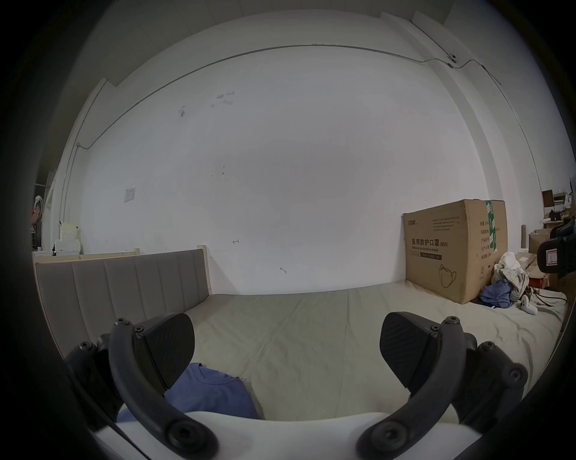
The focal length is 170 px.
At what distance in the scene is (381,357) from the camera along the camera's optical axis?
1.215 feet

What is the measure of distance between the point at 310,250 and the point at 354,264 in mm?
332

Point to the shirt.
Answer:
(211, 395)

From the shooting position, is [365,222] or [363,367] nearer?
[363,367]

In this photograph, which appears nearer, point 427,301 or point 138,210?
point 427,301

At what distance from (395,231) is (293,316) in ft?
3.101

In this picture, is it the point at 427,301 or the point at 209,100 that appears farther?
the point at 209,100

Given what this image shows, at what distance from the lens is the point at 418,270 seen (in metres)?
0.911

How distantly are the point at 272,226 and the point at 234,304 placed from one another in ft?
1.932

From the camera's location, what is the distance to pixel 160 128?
4.431 feet

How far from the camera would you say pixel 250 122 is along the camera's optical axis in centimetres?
124.7

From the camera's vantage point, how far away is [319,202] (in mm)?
1171

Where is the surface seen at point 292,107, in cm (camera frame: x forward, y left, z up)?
(121.7, -3.4, 106.4)

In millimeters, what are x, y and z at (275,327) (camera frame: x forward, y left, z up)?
(666, 55, -425)

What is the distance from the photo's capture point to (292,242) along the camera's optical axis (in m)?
1.178

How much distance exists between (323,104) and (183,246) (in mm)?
1716

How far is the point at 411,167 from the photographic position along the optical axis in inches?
43.34

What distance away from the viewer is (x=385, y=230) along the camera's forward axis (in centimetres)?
111.8
